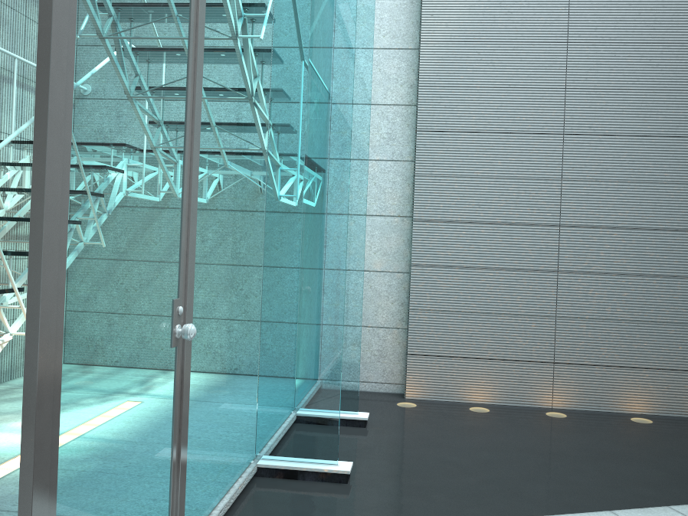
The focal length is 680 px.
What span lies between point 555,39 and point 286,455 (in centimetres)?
328

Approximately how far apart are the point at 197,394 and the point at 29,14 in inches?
138

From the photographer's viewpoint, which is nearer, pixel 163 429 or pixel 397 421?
pixel 163 429

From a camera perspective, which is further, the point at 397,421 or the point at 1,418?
the point at 397,421

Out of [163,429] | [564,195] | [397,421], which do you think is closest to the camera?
[163,429]

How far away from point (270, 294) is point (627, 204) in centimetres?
271

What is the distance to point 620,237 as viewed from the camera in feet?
14.9

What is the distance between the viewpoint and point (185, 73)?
2.01 meters

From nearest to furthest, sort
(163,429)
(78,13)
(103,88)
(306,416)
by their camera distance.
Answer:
(78,13) < (103,88) < (163,429) < (306,416)

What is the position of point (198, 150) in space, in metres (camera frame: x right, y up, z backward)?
(-0.46, 0.34, -2.13)

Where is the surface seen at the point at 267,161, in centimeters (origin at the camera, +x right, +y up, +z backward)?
(-35, 44, -307)

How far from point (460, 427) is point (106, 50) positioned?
10.3ft

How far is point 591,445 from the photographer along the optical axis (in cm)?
376

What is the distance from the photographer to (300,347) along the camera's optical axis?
3063 millimetres

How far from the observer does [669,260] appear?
14.8 ft

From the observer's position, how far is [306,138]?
3050 mm

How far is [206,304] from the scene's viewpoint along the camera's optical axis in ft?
7.55

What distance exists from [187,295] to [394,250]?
2941 millimetres

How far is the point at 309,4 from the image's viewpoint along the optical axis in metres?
3.04

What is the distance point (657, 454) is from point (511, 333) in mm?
1257

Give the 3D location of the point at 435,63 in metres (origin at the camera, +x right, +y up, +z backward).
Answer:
(0.63, 1.34, -4.66)

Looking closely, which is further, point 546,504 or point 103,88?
point 546,504

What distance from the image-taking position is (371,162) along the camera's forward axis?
491 centimetres
